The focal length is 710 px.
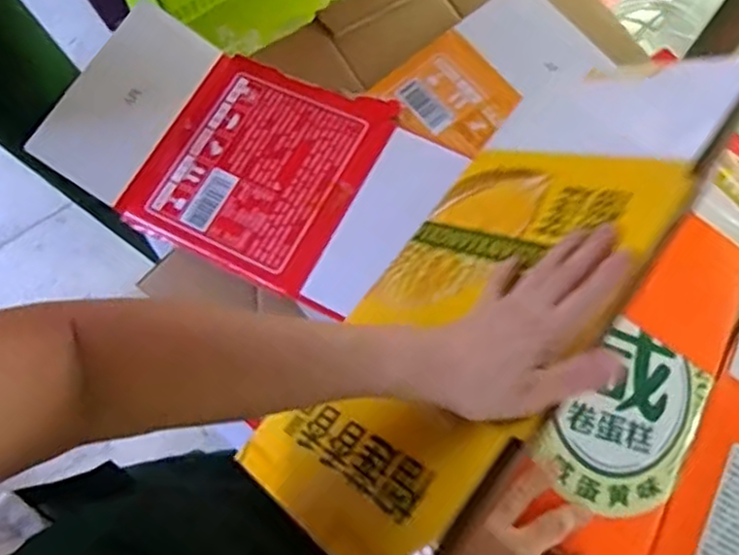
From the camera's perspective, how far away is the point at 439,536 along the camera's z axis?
38.7 centimetres

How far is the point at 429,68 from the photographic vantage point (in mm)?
711

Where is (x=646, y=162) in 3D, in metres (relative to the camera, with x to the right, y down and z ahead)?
(0.192, -0.080, 0.485)

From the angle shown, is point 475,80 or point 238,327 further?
point 475,80

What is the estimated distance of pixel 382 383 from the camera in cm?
38.6

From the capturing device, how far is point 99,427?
39.3 centimetres

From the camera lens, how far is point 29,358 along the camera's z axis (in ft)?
1.121

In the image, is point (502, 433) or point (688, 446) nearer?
point (502, 433)

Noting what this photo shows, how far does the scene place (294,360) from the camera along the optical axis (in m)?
0.398

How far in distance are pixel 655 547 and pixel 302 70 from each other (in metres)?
0.558

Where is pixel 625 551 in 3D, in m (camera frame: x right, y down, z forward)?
(0.187, 0.199, 0.529)

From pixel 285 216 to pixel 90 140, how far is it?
21.2 cm

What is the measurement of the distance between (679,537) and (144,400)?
0.403 m

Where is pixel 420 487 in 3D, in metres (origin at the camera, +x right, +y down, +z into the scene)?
(0.030, 0.119, 0.415)

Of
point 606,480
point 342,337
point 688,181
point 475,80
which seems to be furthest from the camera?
point 475,80

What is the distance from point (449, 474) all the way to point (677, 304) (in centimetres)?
27.6

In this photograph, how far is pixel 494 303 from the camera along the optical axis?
44.8cm

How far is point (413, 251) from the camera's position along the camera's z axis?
578 millimetres

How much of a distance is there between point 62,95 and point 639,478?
1.975 ft

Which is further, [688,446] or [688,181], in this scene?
[688,446]

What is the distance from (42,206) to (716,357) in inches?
59.65

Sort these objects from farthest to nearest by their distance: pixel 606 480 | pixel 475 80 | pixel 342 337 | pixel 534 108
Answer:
1. pixel 475 80
2. pixel 534 108
3. pixel 606 480
4. pixel 342 337

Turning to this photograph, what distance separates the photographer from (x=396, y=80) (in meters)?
0.715
